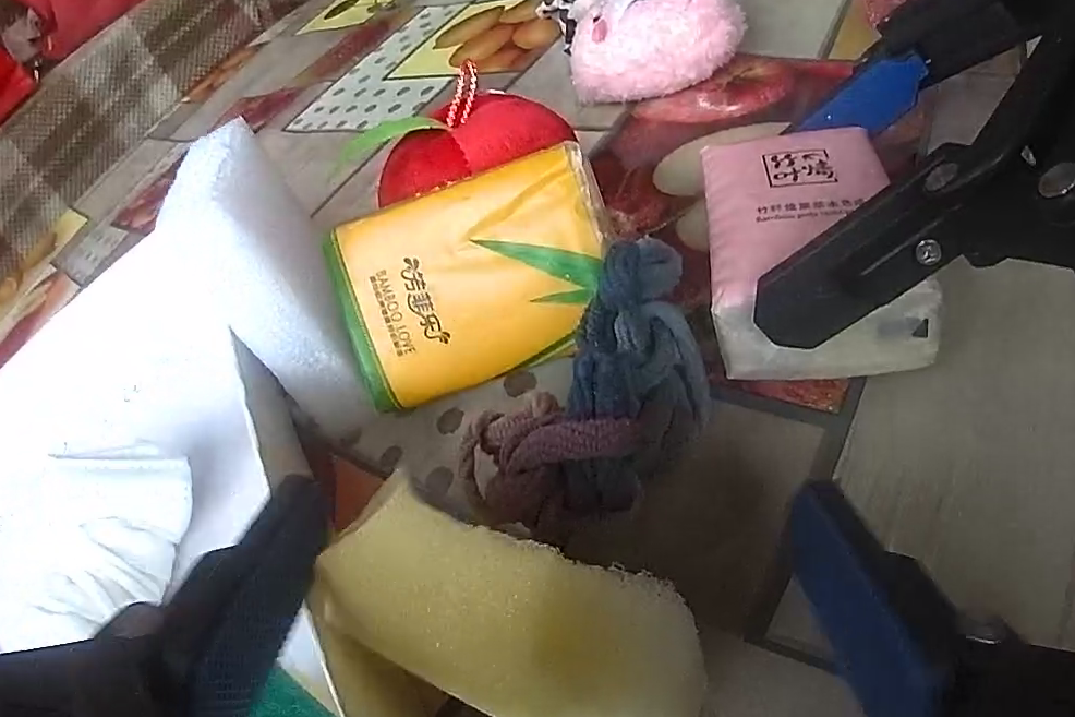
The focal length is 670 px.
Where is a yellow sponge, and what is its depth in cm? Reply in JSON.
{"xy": [579, 655], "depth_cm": 8.2}
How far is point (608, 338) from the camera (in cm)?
13.5
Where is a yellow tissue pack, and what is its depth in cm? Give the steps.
Pixel: (470, 281)
Edge pixels: (347, 325), (603, 235)
Apparent span = √((603 − 347)² + (325 − 235)²) = 271 px
Physical span ≈ 7.1 cm
Depth = focal length × physical span ÷ apparent span = 670 × 7.1 ÷ 271 = 17.6 cm
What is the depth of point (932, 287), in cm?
12.6
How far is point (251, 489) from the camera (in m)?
0.187
